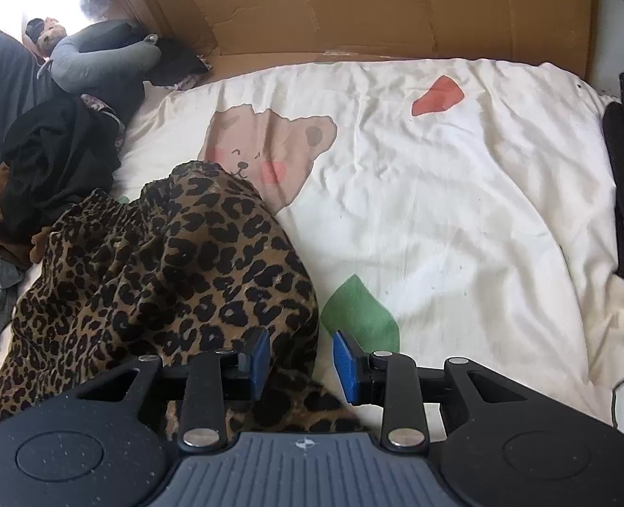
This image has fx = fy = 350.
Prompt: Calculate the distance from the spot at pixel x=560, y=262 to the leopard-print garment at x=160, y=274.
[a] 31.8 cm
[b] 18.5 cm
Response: a

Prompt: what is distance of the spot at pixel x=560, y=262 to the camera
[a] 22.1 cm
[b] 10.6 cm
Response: a

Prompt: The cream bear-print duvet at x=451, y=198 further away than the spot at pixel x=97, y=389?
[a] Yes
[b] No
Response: a

